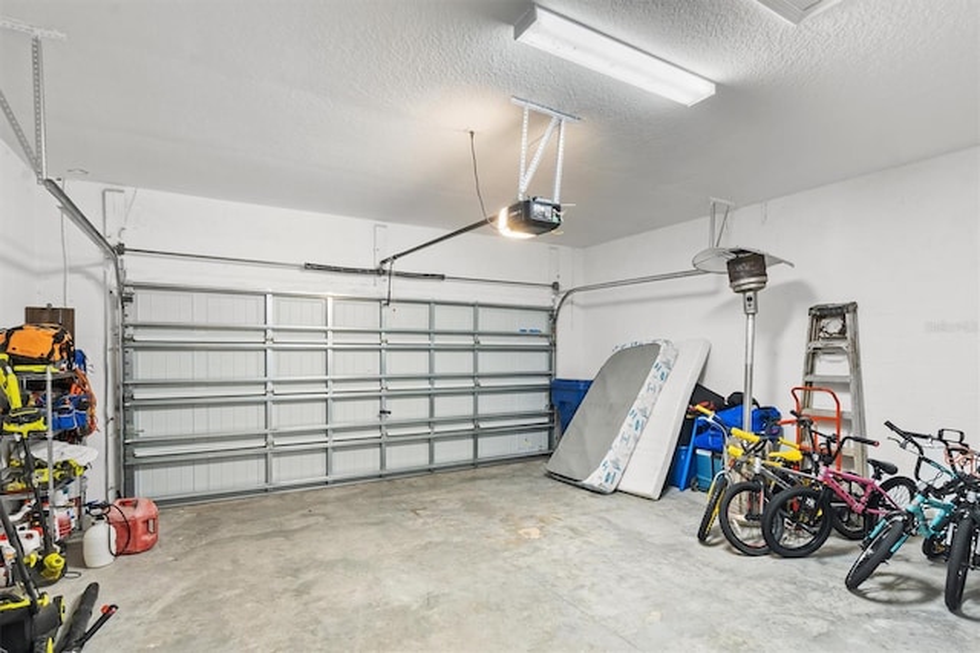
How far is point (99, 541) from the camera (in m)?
3.152
